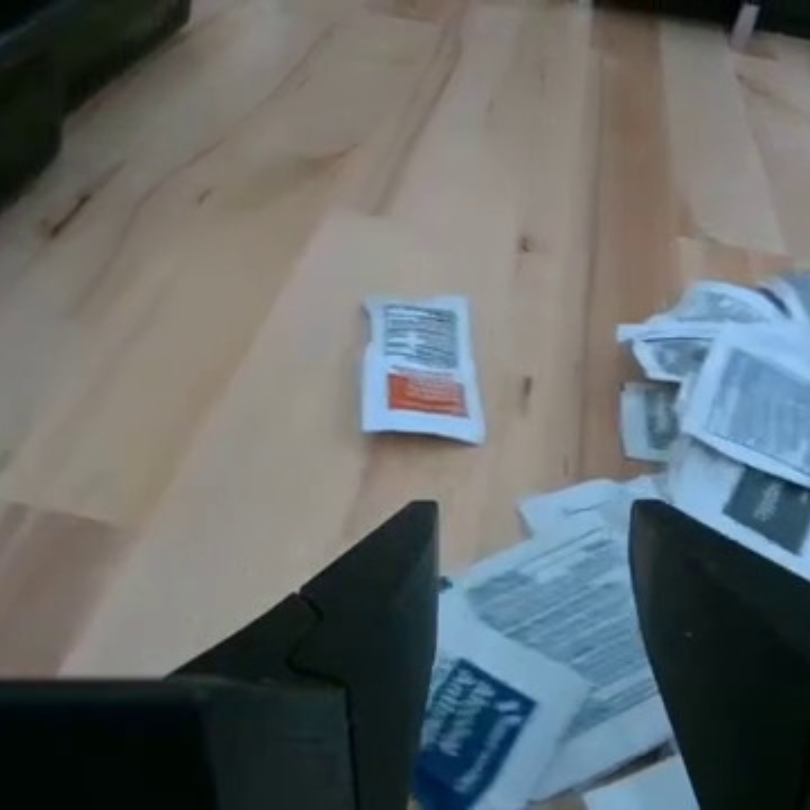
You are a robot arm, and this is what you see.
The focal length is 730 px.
<question>how far is the blue label near column 480, row 709 off the gripper line vertically in the hand cam
(in centimetres) Tell me briefly.</question>
<answer>You need 4.6 centimeters down.</answer>
<question>Let me know the depth of the blue label near column 480, row 709. (in centimetres) Tell me briefly.</question>
<answer>That's 13.9 centimeters.</answer>
<question>Sideways, where's the blue label near column 480, row 709 compared to the fingertips (centimetres)? Tell me briefly.</question>
<answer>For the blue label near column 480, row 709: 0.9 centimeters left.</answer>
